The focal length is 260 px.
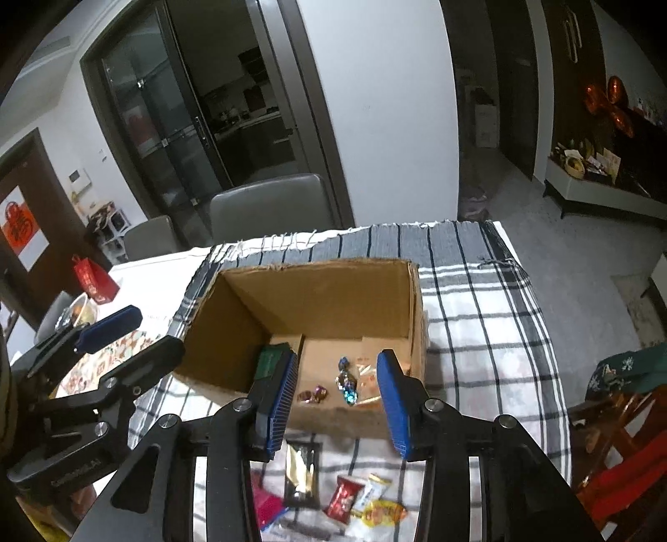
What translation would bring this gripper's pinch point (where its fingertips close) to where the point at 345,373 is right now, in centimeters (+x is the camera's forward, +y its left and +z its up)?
(19.2, -1.0, -7.5)

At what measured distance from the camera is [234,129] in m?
2.675

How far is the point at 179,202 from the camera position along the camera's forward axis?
5.259 ft

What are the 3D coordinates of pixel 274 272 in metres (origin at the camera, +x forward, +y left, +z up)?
(0.284, 0.071, 0.017)

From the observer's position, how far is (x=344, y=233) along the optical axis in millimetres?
558

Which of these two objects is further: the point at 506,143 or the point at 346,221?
the point at 506,143

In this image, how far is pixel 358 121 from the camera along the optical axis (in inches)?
39.82

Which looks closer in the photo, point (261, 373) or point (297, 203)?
point (261, 373)

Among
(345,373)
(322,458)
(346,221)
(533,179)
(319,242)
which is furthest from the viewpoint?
(533,179)

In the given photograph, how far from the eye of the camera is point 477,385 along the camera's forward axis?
0.279m

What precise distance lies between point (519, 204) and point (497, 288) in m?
1.890

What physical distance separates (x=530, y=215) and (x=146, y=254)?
2.392 meters

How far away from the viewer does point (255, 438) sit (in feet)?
0.211

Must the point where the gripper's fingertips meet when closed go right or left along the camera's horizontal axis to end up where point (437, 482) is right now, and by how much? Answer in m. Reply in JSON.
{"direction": "right", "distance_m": 0.023}

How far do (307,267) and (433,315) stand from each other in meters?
0.210

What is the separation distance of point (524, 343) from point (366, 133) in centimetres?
112.0

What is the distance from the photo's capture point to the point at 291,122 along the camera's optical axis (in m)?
1.270

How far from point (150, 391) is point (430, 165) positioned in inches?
54.26

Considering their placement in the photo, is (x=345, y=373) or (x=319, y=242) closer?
(x=345, y=373)

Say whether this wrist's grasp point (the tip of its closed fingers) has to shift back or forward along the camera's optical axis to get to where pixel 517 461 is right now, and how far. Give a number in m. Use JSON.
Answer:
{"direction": "back", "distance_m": 0.082}

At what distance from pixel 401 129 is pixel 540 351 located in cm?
110.5

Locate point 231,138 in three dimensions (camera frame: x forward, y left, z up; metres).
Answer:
(2.673, 1.353, 1.901)

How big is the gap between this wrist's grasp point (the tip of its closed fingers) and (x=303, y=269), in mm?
158

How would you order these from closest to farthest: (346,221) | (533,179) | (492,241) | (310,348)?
1. (310,348)
2. (492,241)
3. (346,221)
4. (533,179)

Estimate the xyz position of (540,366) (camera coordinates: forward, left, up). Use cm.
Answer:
(26.1, -28.2, -10.9)

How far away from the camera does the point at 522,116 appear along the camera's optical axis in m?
1.647

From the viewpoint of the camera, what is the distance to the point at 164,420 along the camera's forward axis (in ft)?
0.203
